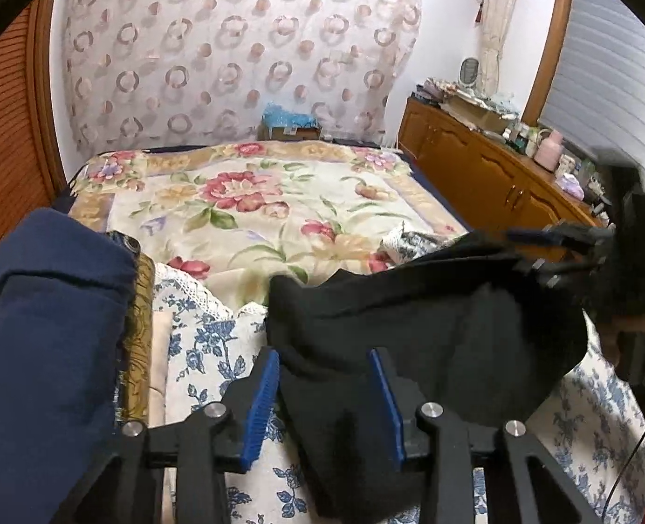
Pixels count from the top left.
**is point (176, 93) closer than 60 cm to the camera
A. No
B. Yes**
A

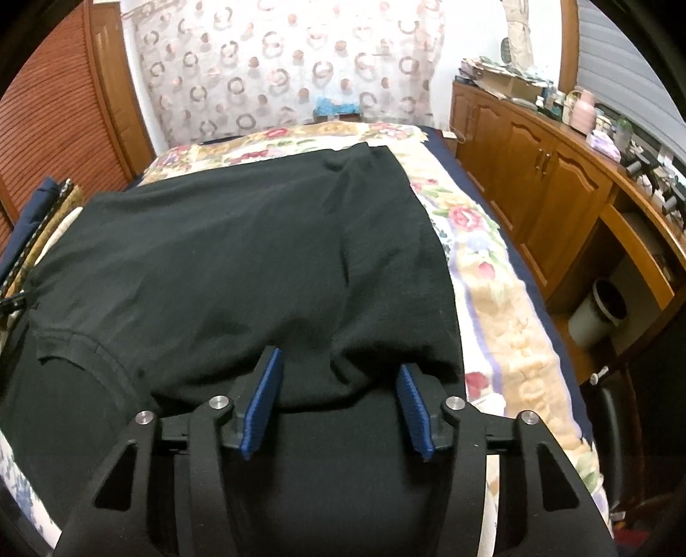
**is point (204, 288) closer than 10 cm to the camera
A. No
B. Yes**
A

